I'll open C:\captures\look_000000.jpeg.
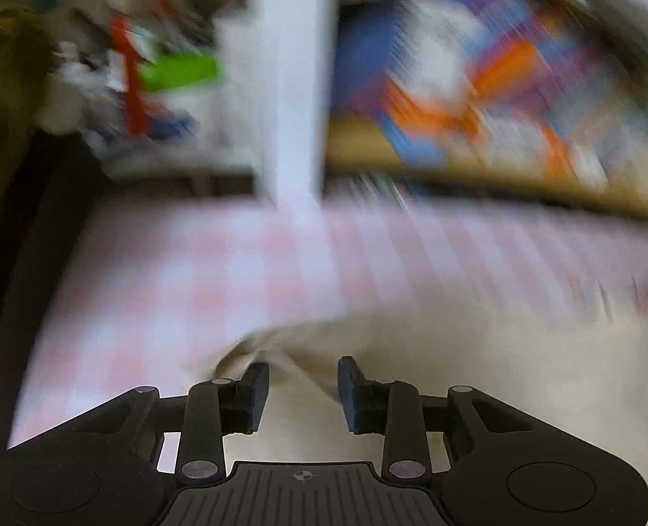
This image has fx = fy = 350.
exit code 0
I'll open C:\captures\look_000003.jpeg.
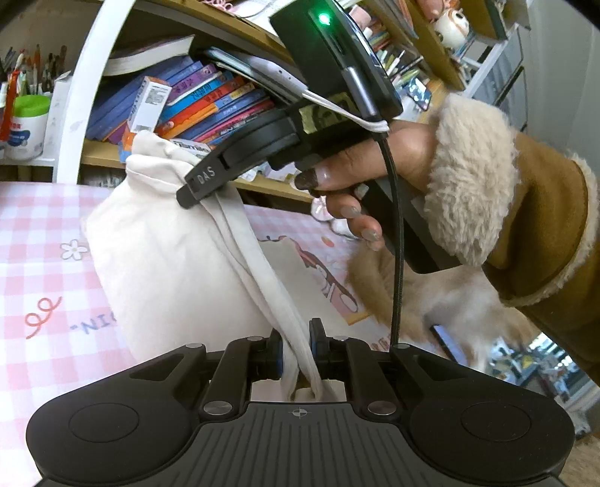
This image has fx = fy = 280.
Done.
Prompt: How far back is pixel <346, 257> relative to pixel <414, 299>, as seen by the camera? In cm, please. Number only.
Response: 14

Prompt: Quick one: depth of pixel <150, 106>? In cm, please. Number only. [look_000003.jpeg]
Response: 35

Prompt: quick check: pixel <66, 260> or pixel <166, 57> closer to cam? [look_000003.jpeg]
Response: pixel <66, 260>

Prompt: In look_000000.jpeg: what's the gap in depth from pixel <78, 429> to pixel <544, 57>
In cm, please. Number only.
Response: 23

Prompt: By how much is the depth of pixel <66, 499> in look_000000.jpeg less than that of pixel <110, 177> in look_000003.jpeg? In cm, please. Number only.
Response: 36

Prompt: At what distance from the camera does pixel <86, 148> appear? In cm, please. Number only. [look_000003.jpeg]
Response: 34

